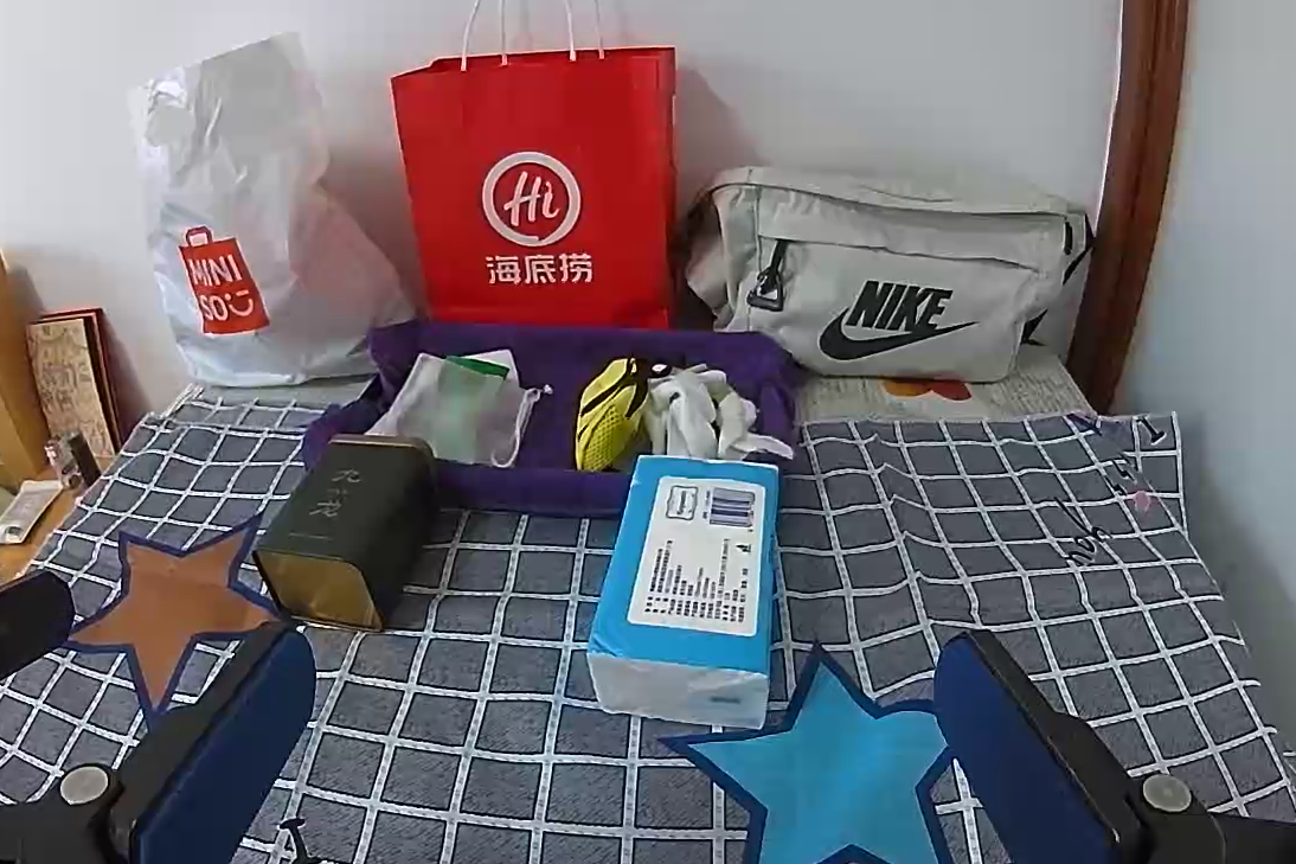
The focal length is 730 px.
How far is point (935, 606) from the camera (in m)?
0.402
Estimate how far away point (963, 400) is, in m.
0.605
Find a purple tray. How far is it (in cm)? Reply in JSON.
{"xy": [555, 356], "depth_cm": 65.1}
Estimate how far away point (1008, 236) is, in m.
0.576
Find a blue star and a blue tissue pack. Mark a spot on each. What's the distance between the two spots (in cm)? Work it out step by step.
Blue star: pixel (838, 784), depth ≈ 32.0 cm
Blue tissue pack: pixel (686, 607), depth ≈ 35.8 cm
Difference across the image ≈ 11.4 cm
Depth difference = 35.8 - 32.0 = 3.8 cm
Distance = √(difference across the image² + depth difference²) = √(11.4² + 3.8²) = 12.0 cm
